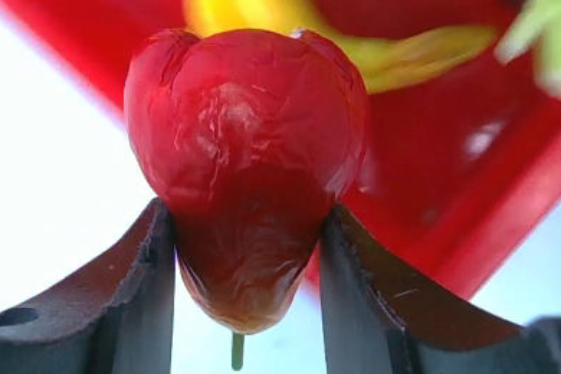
Hey, how wide's the wrinkled dark-red fruit? Answer in m. A rough figure will do. 0.04
Depth to the wrinkled dark-red fruit, please. Answer in m. A rough figure will do. 0.11
